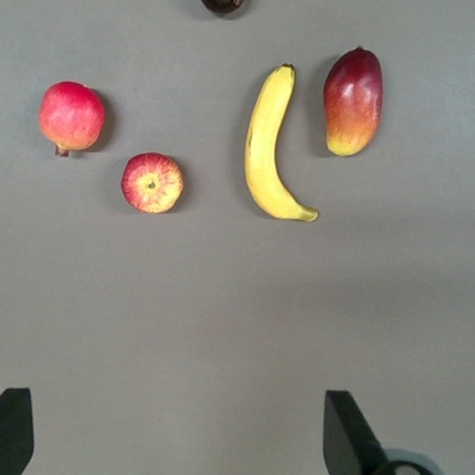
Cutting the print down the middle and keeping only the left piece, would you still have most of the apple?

yes

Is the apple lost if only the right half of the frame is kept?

yes

